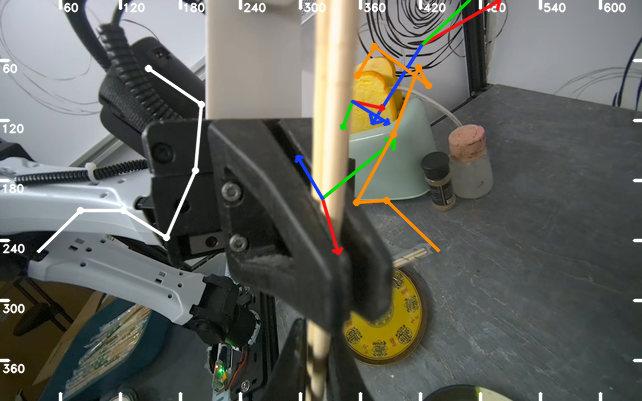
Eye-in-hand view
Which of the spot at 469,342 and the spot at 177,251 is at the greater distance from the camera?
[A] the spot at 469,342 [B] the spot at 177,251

A

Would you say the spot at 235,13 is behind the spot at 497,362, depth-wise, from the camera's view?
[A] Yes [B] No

B

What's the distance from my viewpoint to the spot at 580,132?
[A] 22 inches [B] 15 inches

B

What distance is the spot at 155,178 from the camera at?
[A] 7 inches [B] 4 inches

B

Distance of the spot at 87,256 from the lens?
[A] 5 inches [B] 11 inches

B

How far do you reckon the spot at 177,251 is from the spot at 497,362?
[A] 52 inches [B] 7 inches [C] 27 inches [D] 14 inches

D

